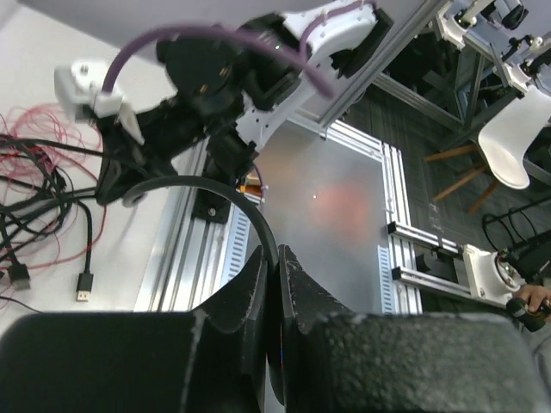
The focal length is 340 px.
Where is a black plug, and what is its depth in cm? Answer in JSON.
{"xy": [18, 273], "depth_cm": 46.6}
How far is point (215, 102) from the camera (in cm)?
31.0
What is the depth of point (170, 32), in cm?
27.5
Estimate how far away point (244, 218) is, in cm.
68.9
